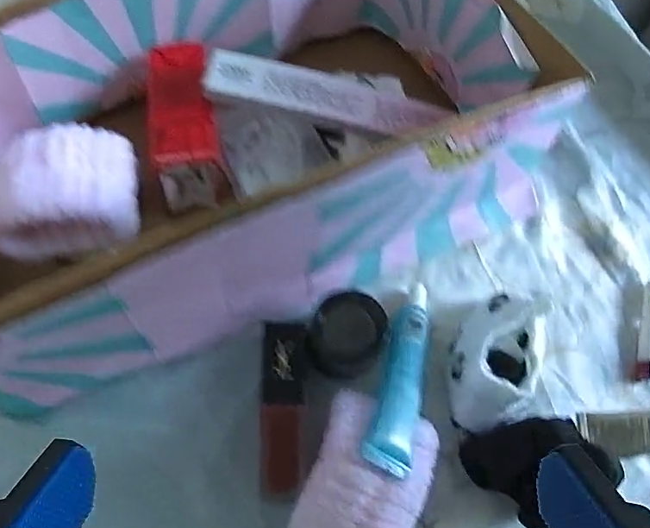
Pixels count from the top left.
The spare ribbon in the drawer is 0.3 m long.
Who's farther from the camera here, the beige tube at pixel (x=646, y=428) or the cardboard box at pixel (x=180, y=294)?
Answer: beige tube
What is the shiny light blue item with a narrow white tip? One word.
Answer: Tube
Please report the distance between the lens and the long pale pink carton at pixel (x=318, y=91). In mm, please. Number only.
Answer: 260
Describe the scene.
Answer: An open cardboard box with a pink and teal sunburst pattern holds a few small items. In front of it, cosmetics and soft fabric items lie on a pale, crinkled surface. Blue and black gripper tips show at the bottom corners.
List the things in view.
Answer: Patterned box, red carton, long pale box, fluffy pink bands, blue tube, lip color, round black container, spotted white item, black fabric
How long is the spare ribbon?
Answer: 0.3 m
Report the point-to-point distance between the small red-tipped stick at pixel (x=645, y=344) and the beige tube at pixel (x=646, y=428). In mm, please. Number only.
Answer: 51
